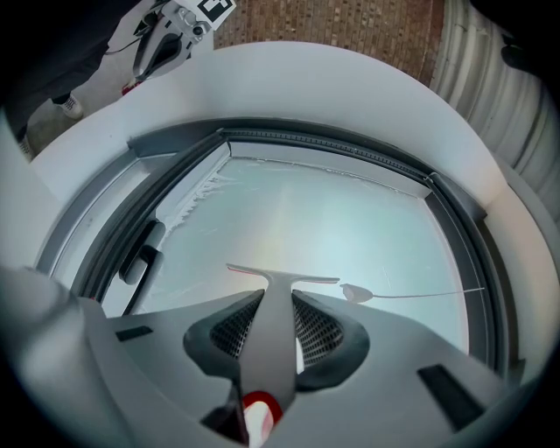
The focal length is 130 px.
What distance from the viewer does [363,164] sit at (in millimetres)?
346

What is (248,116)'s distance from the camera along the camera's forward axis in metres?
0.376

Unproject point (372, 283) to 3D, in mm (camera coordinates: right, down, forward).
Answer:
(151, 94, 178)

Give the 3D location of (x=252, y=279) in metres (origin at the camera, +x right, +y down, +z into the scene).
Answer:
(-0.038, 0.076, 0.175)

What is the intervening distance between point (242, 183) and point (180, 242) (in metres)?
0.201

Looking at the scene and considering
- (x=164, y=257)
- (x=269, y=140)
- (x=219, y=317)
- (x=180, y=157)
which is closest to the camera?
(x=219, y=317)

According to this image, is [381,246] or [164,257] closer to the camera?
[164,257]

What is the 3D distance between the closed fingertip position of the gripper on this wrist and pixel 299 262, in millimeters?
100

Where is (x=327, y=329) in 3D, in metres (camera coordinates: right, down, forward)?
(0.028, 0.060, 0.062)

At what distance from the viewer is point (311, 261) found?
201 millimetres

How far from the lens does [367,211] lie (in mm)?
285

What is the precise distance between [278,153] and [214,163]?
0.196 metres

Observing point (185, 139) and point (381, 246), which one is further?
point (185, 139)

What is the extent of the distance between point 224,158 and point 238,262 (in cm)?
35.3

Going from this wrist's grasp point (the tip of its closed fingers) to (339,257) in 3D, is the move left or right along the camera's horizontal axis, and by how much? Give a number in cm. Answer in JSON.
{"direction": "right", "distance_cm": 10.9}

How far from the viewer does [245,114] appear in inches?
14.66

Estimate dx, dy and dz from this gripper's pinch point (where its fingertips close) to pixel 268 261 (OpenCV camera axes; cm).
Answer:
(-1.0, 0.2, 9.1)

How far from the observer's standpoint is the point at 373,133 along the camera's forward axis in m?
0.333

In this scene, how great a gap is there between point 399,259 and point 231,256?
0.314m

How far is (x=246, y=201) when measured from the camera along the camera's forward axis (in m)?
0.280

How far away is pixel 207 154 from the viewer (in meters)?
0.305

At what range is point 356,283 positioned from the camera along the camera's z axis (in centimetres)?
17.8

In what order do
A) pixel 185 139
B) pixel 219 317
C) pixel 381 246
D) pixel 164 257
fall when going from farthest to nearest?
pixel 185 139 → pixel 381 246 → pixel 164 257 → pixel 219 317

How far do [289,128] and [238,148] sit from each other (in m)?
0.175

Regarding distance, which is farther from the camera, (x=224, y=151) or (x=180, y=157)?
(x=224, y=151)

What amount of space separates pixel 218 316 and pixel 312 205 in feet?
0.868

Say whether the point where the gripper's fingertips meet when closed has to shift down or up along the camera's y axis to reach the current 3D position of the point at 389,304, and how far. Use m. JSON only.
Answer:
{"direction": "down", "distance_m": 0.072}
